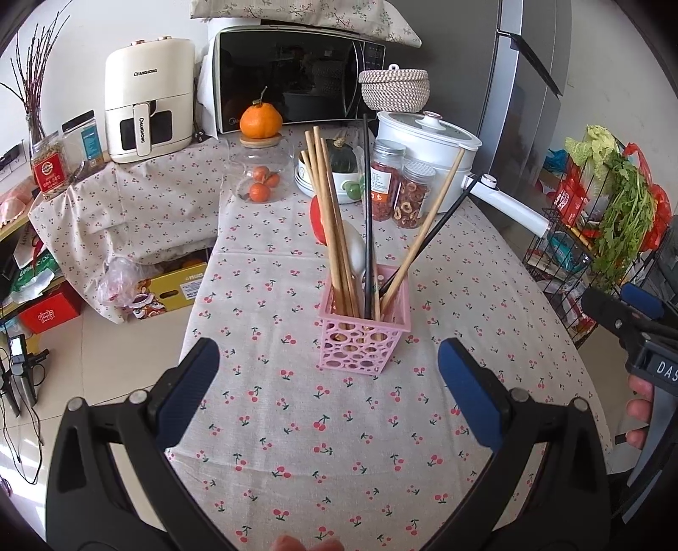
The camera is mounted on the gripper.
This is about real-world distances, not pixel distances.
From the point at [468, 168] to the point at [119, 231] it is 791 millimeters.
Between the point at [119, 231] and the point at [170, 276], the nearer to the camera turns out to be the point at [119, 231].
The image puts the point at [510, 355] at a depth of 284 millimeters.
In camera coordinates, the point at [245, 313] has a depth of 316 millimeters.
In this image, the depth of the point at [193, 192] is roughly 560 millimeters.
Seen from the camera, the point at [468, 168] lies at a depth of 448 millimeters.
